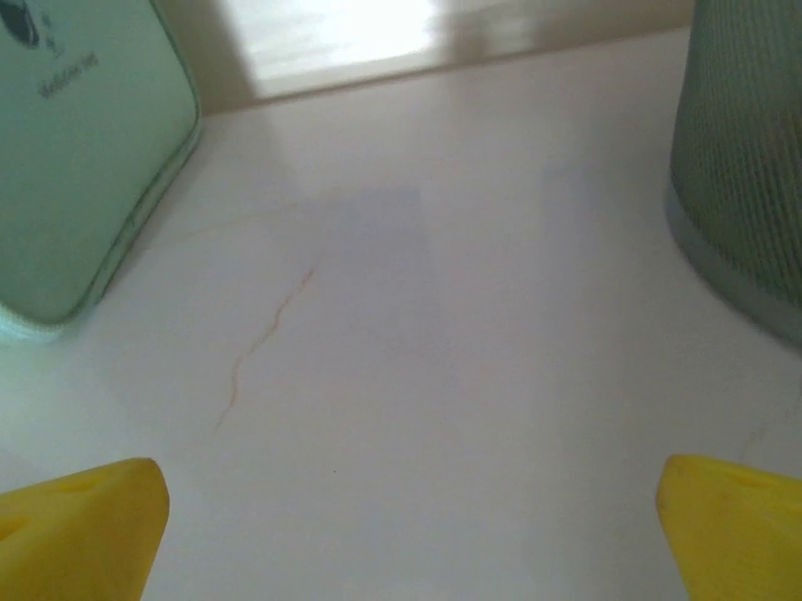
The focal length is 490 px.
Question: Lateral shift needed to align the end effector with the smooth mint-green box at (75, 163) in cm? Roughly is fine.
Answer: left 17

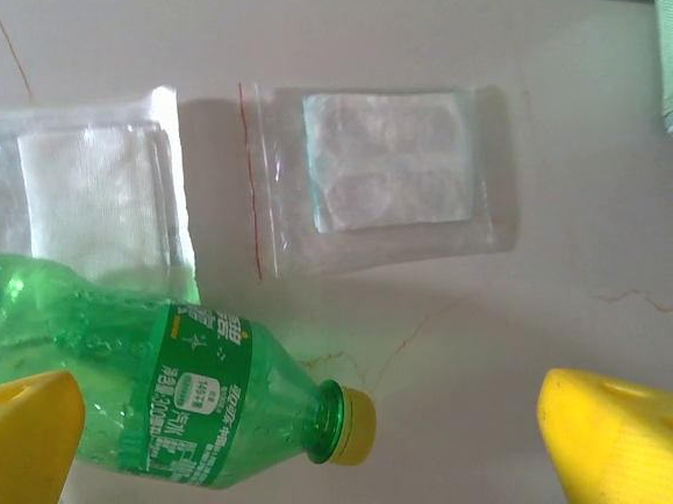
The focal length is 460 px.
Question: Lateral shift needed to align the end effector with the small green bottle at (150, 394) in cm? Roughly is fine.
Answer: left 5

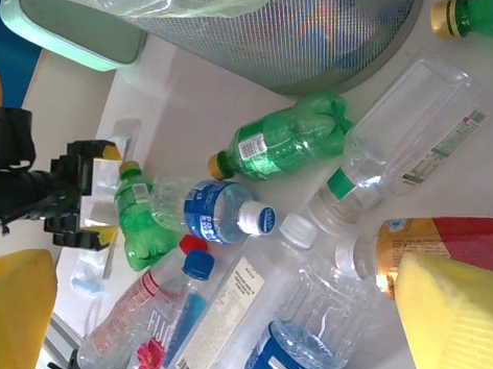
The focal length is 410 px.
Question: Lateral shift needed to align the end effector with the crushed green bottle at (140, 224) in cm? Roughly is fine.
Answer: left 10

